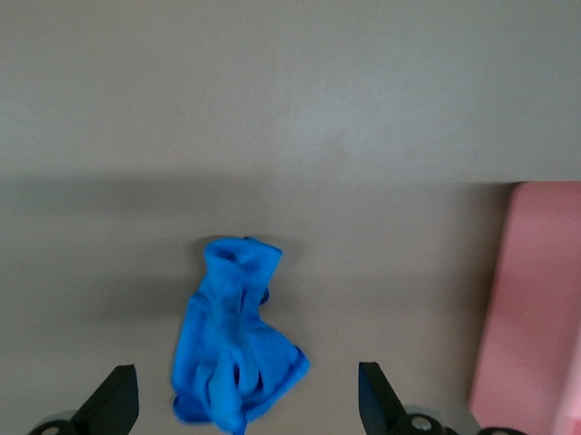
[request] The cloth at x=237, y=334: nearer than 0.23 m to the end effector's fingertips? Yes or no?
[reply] Yes
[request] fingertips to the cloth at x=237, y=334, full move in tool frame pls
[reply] Left: 0.013 m, down: 0.020 m, forward: 0.093 m
